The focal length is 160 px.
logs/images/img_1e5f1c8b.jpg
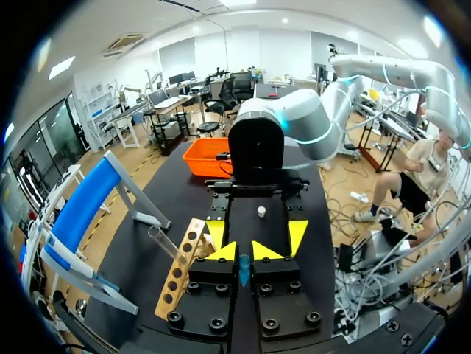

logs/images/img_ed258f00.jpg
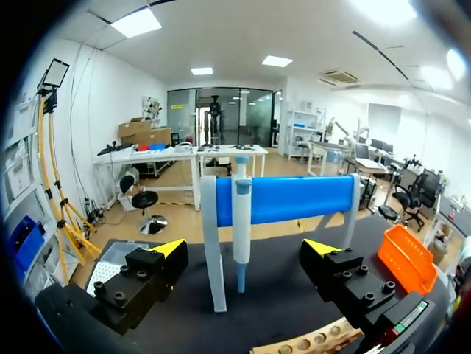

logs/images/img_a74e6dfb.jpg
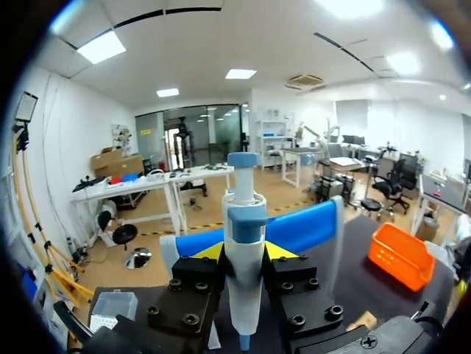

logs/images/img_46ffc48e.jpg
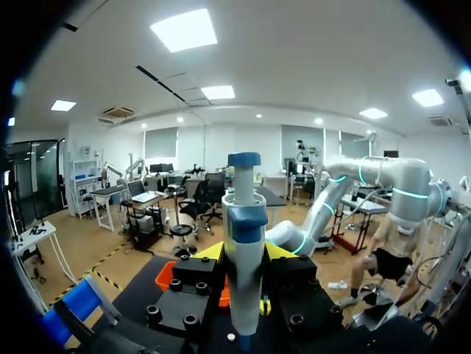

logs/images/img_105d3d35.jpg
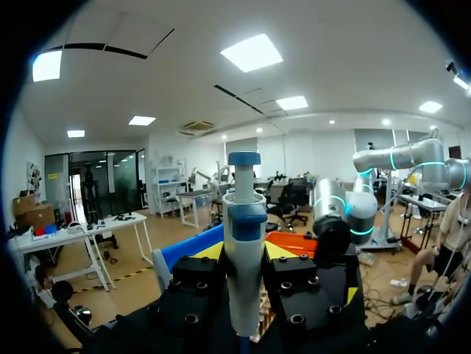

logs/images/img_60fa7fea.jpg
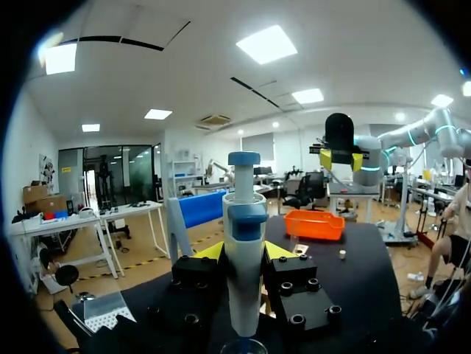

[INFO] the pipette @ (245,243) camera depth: 0.10 metres
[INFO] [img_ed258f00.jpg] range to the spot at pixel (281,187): 0.23 metres
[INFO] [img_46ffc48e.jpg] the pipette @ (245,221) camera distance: 0.09 metres
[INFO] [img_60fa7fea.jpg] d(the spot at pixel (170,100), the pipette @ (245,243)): 3.47 metres
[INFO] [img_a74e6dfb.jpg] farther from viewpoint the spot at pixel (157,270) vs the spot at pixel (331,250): the spot at pixel (157,270)
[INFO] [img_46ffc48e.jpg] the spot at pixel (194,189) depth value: 3.89 metres
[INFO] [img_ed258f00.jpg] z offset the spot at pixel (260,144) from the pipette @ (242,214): 5.65 metres
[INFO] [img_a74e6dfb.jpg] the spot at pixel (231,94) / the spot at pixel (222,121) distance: 1.06 metres
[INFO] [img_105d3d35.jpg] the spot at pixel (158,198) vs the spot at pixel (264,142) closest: the spot at pixel (158,198)
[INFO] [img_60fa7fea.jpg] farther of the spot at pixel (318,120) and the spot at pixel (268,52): the spot at pixel (318,120)
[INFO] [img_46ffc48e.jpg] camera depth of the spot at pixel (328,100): 2.63 metres
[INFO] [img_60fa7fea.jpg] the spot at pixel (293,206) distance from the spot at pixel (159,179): 5.09 metres
